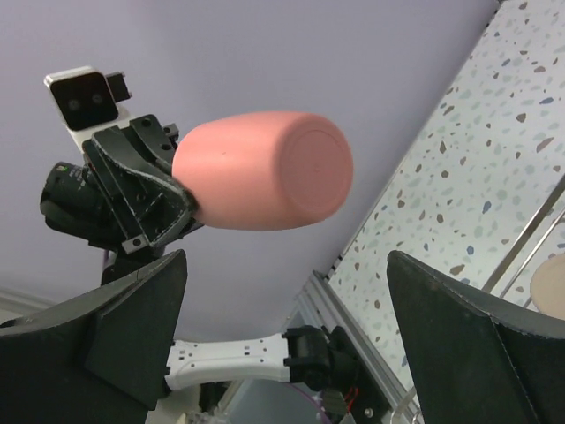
need to line the fingers up with the coral-pink cup near (261, 171), which way, left or right?
Answer: left
From the tips of the fingers, how far forward along the approach axis is the dish rack near (528, 256)? Write numbers in words.
Answer: one hundred seventy millimetres
Project the fingertip-to-coral-pink cup near (261, 171) vector onto the approach axis: how long is it? Write numbers in words.
Answer: thirty-seven millimetres
The dish rack near (528, 256), left of the hand or right of it?
Answer: right
